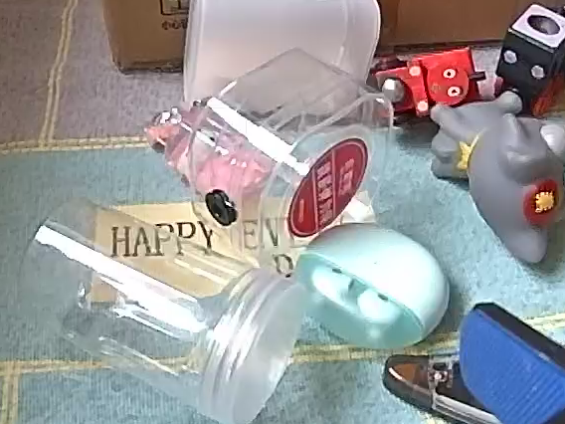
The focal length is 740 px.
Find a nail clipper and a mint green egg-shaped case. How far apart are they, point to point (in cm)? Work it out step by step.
Nail clipper: pixel (429, 391), depth ≈ 24.1 cm
Mint green egg-shaped case: pixel (374, 287), depth ≈ 26.0 cm
Offset across the image ≈ 3.9 cm
Depth offset = 26.0 - 24.1 = 1.9 cm
Distance = √(offset across the image² + depth offset²) = √(3.9² + 1.9²) = 4.3 cm
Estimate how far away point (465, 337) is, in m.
0.132
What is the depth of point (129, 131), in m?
0.363
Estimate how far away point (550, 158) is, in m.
0.265
